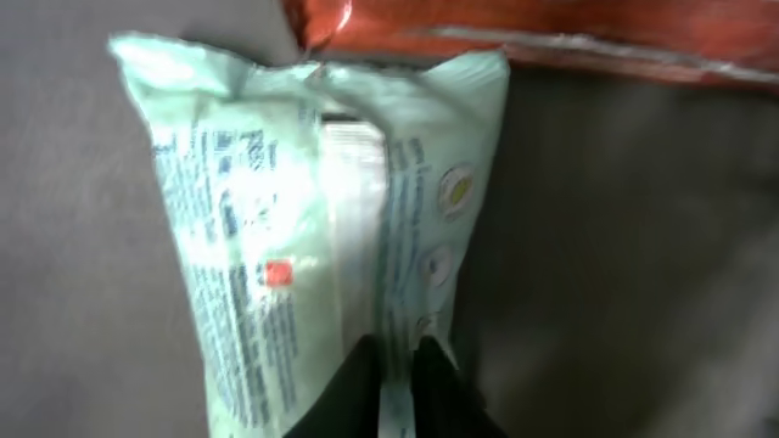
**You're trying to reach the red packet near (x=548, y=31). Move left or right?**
right

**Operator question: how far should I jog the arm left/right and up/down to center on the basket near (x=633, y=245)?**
right: 0.086 meters; up: 0.003 meters

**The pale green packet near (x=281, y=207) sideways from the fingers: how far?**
left: 0.020 meters

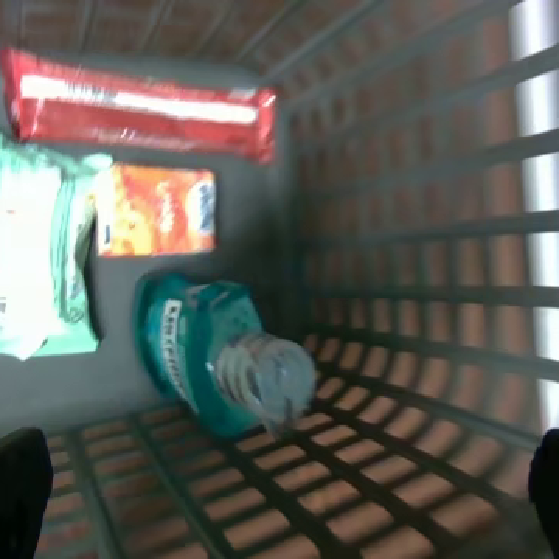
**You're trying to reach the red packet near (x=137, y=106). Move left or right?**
left

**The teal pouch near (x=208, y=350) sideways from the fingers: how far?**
left: 0.036 meters

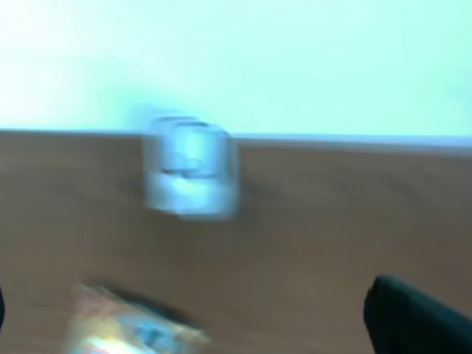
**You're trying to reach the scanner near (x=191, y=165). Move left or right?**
right

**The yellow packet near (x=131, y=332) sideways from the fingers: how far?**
left: 0.058 meters

